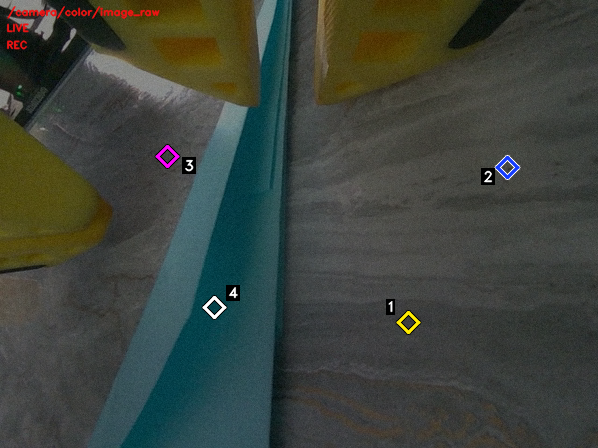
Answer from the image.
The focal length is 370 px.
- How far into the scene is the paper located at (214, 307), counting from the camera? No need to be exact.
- ~0.11 m
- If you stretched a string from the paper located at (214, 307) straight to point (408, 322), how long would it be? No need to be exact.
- ~0.06 m
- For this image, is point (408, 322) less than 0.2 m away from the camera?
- Yes
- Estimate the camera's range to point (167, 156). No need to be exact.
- ~0.16 m
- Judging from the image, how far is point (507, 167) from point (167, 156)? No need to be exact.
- ~0.13 m
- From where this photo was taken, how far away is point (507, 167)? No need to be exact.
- ~0.07 m
